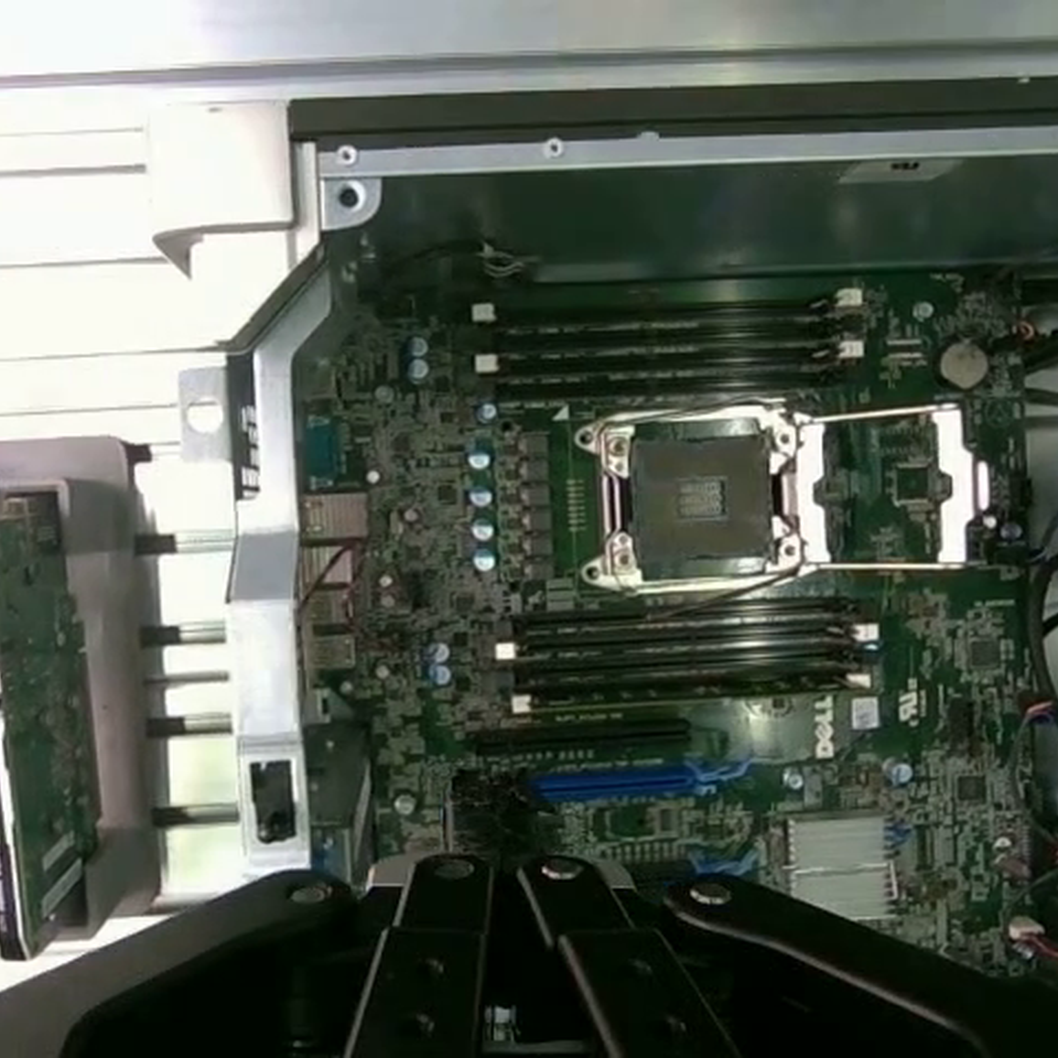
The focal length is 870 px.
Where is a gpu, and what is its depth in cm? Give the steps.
Location: (40, 706)
Opposite edges: (20, 491), (47, 945)
Size in the image = √((47 - 20)² + (945 - 491)²) = 455 px
True size ≈ 16.7 cm
Distance from the camera = focal length · true size / size in the image = 870 · 16.7 / 455 = 31.9 cm
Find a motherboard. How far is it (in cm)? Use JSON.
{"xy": [411, 508], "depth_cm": 35.8}
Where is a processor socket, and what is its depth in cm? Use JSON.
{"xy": [706, 497], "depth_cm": 36.0}
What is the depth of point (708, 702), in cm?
36.1
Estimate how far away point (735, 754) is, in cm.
36.5
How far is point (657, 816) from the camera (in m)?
0.365
